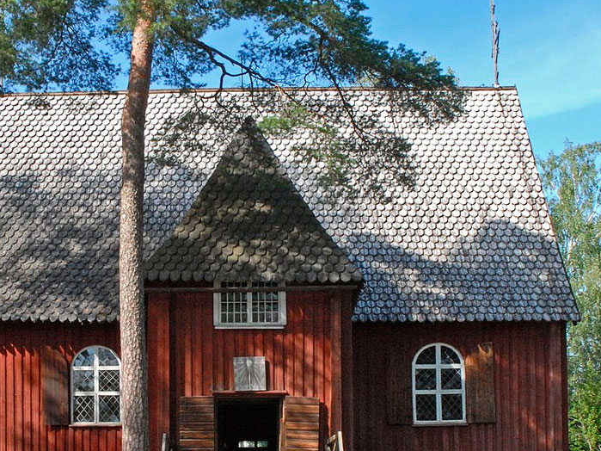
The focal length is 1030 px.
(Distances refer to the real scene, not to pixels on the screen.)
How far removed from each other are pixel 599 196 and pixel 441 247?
19459 mm

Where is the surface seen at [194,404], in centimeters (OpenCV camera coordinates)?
(-183, 311, 1764)

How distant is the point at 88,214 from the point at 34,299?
2463mm

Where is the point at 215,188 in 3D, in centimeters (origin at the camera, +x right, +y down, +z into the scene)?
(-155, -66, 1865)

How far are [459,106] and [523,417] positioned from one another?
22.3ft

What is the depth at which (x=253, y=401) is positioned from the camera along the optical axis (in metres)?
18.6

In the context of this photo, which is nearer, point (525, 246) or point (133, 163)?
point (133, 163)

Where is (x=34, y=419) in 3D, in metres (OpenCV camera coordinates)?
(-5.02, 3.66, 19.06)

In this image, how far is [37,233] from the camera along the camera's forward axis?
20368 millimetres

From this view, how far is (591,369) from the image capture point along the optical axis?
114ft

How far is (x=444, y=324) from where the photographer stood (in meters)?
20.0

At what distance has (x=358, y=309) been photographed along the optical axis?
64.3 ft

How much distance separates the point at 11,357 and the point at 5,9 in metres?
7.41

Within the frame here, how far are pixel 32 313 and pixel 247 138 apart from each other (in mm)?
5130

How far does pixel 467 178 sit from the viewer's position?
2201 centimetres

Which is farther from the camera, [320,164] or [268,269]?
[320,164]

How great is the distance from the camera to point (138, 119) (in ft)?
53.0

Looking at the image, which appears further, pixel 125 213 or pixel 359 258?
pixel 359 258

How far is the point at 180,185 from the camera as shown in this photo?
21.5 metres

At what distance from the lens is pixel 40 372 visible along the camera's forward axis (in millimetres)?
19136

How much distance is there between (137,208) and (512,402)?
341 inches
